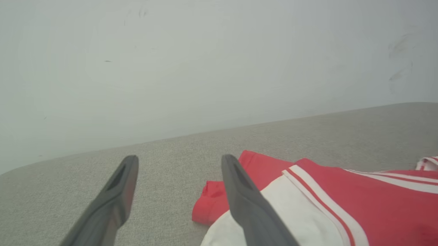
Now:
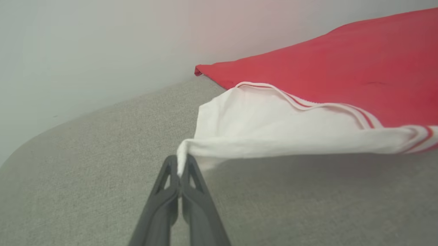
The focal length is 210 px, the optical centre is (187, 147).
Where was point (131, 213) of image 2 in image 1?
[56, 225]
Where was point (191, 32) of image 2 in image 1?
[157, 108]
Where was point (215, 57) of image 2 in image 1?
[175, 128]
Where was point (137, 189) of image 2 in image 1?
[68, 210]
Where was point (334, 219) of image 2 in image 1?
[175, 239]
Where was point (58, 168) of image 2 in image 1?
[22, 191]
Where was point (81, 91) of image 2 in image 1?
[65, 138]
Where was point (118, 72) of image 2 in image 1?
[97, 129]
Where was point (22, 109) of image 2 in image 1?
[14, 145]
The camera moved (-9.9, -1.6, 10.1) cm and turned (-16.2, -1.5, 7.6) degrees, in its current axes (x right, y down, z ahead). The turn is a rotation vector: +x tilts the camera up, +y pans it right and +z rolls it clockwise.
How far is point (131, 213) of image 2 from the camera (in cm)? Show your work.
Match in image 1: (56, 225)
Lens distortion: small
Corrected for the turn = (56, 225) rotated by (16.2, 1.5, -7.6) degrees = (79, 176)
Disparity in x = 79 - 131 = -52 px
Pixels from centre = 79 - 187 = -108 px
Depth = (focal length * move right - pixels from centre * move ahead) / disparity = (210 * (-9.9) - (-108) * 10.1) / (-52) = (-2079 - (-1090.8)) / (-52) = -988.2 / (-52) = 19.0 cm
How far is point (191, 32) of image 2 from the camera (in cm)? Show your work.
Match in image 1: (157, 108)
Lens distortion: small
Corrected for the turn = (157, 108) rotated by (16.2, 1.5, -7.6) degrees = (150, 46)
Disparity in x = 150 - 191 = -41 px
Pixels from centre = 150 - 187 = -37 px
Depth = (focal length * move right - pixels from centre * move ahead) / disparity = (210 * (-9.9) - (-37) * 10.1) / (-41) = (-2079 - (-373.7)) / (-41) = -1705.3 / (-41) = 41.6 cm
